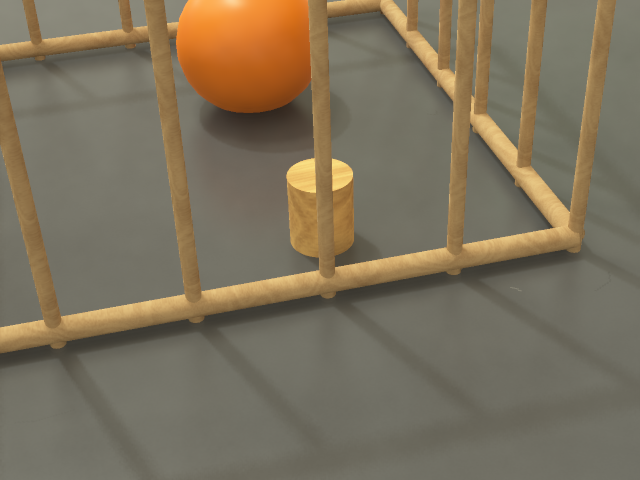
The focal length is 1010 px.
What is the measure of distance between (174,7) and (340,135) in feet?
0.64

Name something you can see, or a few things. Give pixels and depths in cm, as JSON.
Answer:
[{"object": "cylinder", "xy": [307, 207], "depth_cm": 39.6}]

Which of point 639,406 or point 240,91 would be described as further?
point 240,91

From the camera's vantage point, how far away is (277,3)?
0.47 meters

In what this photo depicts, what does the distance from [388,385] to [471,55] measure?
0.381ft

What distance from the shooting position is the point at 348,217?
40.5cm

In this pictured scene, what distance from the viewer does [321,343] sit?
366mm

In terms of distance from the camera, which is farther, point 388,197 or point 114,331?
point 388,197

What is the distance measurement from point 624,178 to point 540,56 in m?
0.08

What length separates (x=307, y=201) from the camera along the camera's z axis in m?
0.39

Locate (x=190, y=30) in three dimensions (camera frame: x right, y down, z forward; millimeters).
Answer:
(-61, -99, 478)

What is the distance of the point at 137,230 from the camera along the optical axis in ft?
1.41

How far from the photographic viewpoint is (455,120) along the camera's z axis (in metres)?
0.36

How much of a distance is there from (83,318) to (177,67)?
0.23 m

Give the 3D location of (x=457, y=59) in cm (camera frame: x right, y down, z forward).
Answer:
(4.7, -6.2, 34.5)

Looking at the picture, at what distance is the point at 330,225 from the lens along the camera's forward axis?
36.8 cm

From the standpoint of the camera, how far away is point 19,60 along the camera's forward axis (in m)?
0.57

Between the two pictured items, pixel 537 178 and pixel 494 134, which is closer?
pixel 537 178
